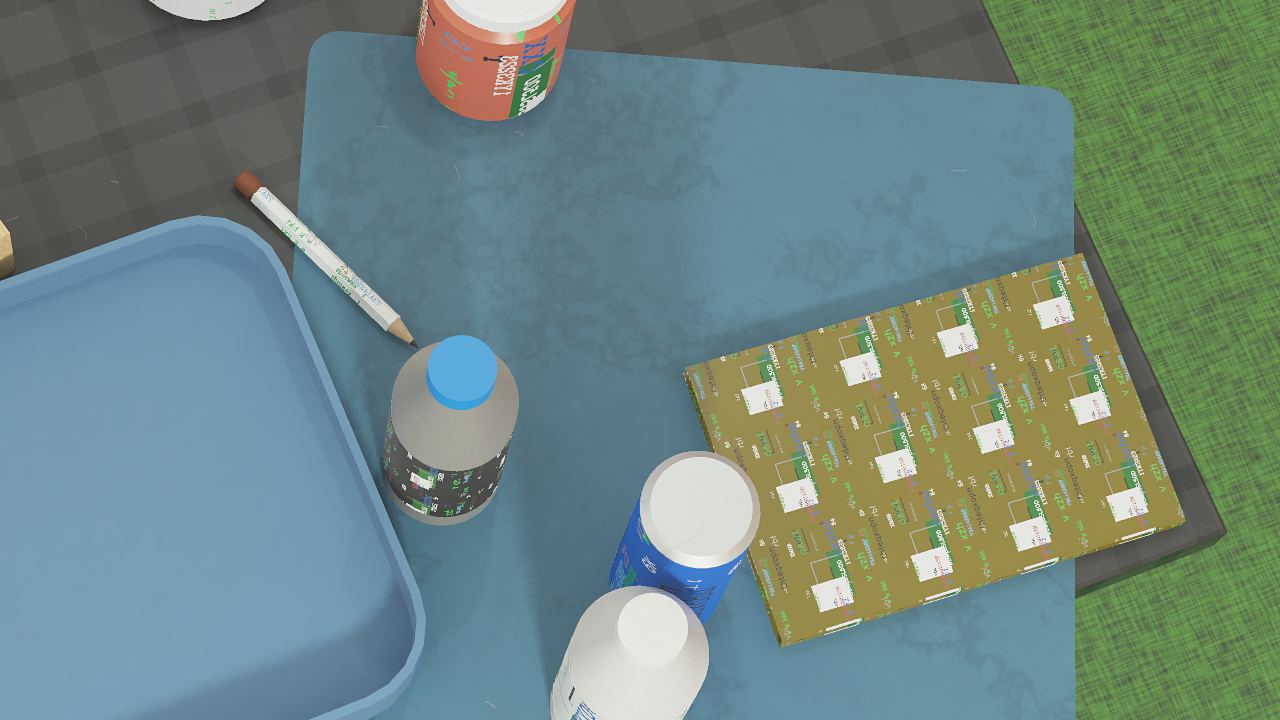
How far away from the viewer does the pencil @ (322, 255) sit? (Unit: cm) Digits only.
168
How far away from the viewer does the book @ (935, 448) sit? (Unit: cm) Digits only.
168
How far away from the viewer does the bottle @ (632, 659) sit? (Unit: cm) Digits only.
149
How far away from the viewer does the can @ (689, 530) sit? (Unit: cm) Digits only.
153
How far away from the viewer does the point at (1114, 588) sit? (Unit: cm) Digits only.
246
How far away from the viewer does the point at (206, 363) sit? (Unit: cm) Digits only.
166
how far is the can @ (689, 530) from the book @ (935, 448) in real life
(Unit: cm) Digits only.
20
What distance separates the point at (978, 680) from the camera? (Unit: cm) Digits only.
166
